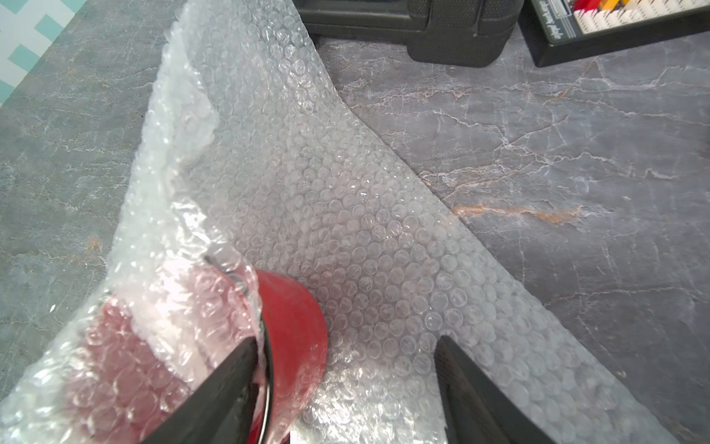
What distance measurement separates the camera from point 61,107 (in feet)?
1.099

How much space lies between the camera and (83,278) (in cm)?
24.2

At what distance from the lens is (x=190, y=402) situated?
0.213 ft

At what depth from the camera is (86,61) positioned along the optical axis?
14.10 inches

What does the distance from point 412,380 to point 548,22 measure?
0.253 m

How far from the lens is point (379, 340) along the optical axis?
0.508 ft

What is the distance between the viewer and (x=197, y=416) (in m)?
0.061

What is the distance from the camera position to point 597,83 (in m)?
0.184

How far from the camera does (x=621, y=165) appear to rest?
0.542ft

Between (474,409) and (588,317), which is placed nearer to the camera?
(474,409)

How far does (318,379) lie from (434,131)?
184 millimetres

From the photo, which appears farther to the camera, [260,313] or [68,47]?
[68,47]

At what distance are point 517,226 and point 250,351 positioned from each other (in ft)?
0.568

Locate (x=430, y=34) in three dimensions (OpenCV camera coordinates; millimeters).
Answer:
(62, -128, 188)

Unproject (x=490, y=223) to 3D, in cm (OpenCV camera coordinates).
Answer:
(9.8, 0.5, 17.2)

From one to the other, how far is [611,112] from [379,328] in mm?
216

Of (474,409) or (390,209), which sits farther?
(390,209)

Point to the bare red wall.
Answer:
(295, 326)
